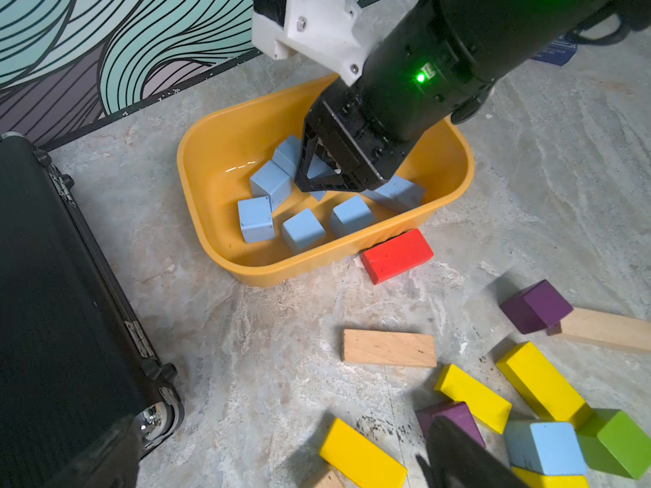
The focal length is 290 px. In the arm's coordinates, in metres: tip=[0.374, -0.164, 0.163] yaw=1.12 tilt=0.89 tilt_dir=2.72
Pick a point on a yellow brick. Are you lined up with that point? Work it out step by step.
Yellow brick: at (349, 452)
Going straight down, the gripper lands at: (290, 410)
Error right in the image: about 0.044 m
Error up in the image: about -0.027 m
Image right, in the arm's axes = (cos(yaw), sin(yaw)) = (cos(1.12), sin(1.12)) = (0.436, 0.900)
Image up, in the arm's axes = (-sin(yaw), cos(yaw)) = (-0.900, 0.436)
Move = error right * image right + error up * image up = 0.044 * (0.436, 0.900) + (-0.027) * (-0.900, 0.436) = (0.043, 0.028) m
Target = tip + move = (0.374, -0.164) + (0.043, 0.028) = (0.417, -0.136) m
Distance to move = sqrt(0.043^2 + 0.028^2) = 0.051 m
Lined up (within 0.02 m)? 0.051 >= 0.02, so no
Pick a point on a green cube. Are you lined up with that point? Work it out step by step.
Green cube: at (620, 452)
Going straight down, the gripper lands at: (290, 410)
Error right in the image: about 0.227 m
Error up in the image: about -0.024 m
Image right, in the arm's axes = (cos(yaw), sin(yaw)) = (cos(1.12), sin(1.12)) = (0.436, 0.900)
Image up, in the arm's axes = (-sin(yaw), cos(yaw)) = (-0.900, 0.436)
Move = error right * image right + error up * image up = 0.227 * (0.436, 0.900) + (-0.024) * (-0.900, 0.436) = (0.121, 0.194) m
Target = tip + move = (0.374, -0.164) + (0.121, 0.194) = (0.495, 0.030) m
Distance to move = sqrt(0.121^2 + 0.194^2) = 0.229 m
Lined up (within 0.02 m)? 0.229 >= 0.02, so no
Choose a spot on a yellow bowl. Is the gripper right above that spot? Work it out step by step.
Yellow bowl: at (232, 140)
Going straight down, the gripper lands at: (290, 410)
Error right in the image: about -0.056 m
Error up in the image: about 0.238 m
Image right, in the arm's axes = (cos(yaw), sin(yaw)) = (cos(1.12), sin(1.12)) = (0.436, 0.900)
Image up, in the arm's axes = (-sin(yaw), cos(yaw)) = (-0.900, 0.436)
Move = error right * image right + error up * image up = -0.056 * (0.436, 0.900) + 0.238 * (-0.900, 0.436) = (-0.239, 0.053) m
Target = tip + move = (0.374, -0.164) + (-0.239, 0.053) = (0.135, -0.111) m
Distance to move = sqrt((-0.239)^2 + 0.053^2) = 0.245 m
Lined up (within 0.02 m)? 0.245 >= 0.02, so no
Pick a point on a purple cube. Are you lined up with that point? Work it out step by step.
Purple cube: at (538, 307)
Going straight down, the gripper lands at: (290, 410)
Error right in the image: about 0.204 m
Error up in the image: about 0.070 m
Image right, in the arm's axes = (cos(yaw), sin(yaw)) = (cos(1.12), sin(1.12)) = (0.436, 0.900)
Image up, in the arm's axes = (-sin(yaw), cos(yaw)) = (-0.900, 0.436)
Move = error right * image right + error up * image up = 0.204 * (0.436, 0.900) + 0.070 * (-0.900, 0.436) = (0.026, 0.214) m
Target = tip + move = (0.374, -0.164) + (0.026, 0.214) = (0.400, 0.050) m
Distance to move = sqrt(0.026^2 + 0.214^2) = 0.216 m
Lined up (within 0.02 m)? 0.216 >= 0.02, so no
